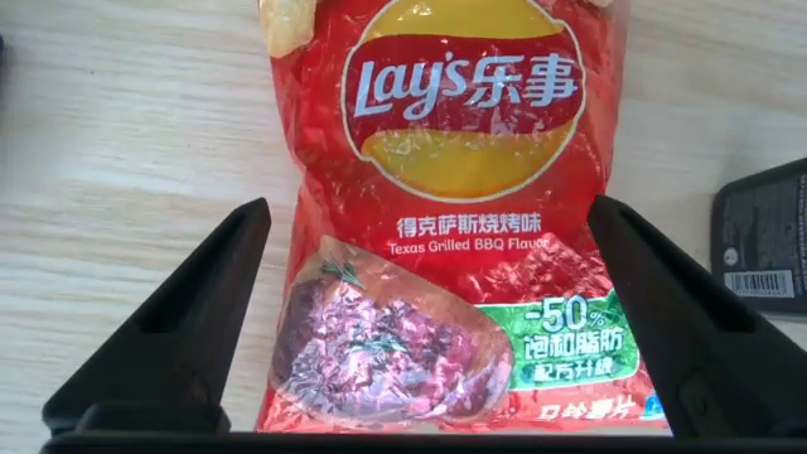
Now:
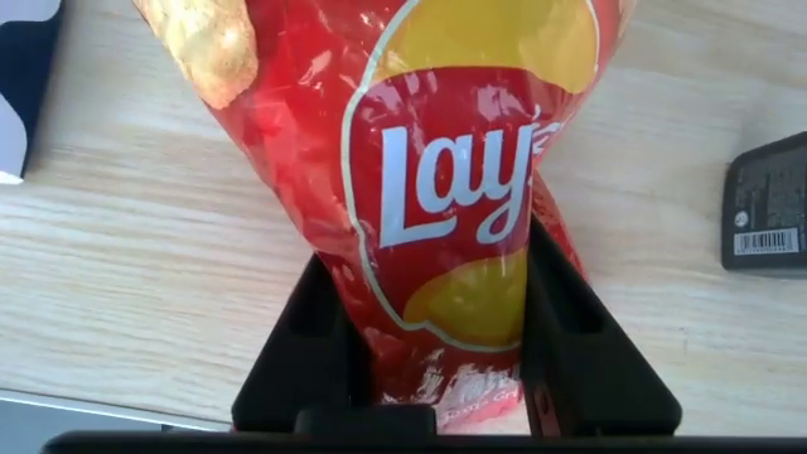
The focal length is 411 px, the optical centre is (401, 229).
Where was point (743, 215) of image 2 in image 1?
[732, 252]
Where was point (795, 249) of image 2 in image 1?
[790, 293]
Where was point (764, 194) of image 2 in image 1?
[753, 230]
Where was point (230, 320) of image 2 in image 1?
hidden
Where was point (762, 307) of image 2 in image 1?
hidden
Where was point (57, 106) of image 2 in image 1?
out of view
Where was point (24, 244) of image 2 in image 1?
out of view
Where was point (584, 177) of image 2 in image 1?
hidden
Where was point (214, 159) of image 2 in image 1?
[159, 213]
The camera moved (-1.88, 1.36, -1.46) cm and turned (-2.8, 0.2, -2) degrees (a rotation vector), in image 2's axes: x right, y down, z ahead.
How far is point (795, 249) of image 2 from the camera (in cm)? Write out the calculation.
Same point in image 1: (790, 293)
Lens distortion: small
With the camera's turn undone = (790, 293) rotated by (2.8, -0.2, 2) degrees = (782, 286)
Parallax in y = 286 - 249 = 37 px
Pixels from centre = 286 - 229 = 57 px
Depth = (focal length × move down - pixels from centre × move ahead) / parallax = (411 × 1.36 - 57 × (-1.46)) / 37 = (558.96 - (-83.22)) / 37 = 642.18 / 37 = 17.4 cm
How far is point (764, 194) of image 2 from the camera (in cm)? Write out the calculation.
Same point in image 1: (753, 230)
Lens distortion: small
With the camera's turn undone = (753, 230) rotated by (2.8, -0.2, 2) degrees = (751, 222)
Parallax in y = 222 - 194 = 28 px
Pixels from centre = 222 - 229 = -7 px
Depth = (focal length × move down - pixels from centre × move ahead) / parallax = (411 × 1.36 - (-7) × (-1.46)) / 28 = (558.96 - 10.22) / 28 = 548.74 / 28 = 19.6 cm
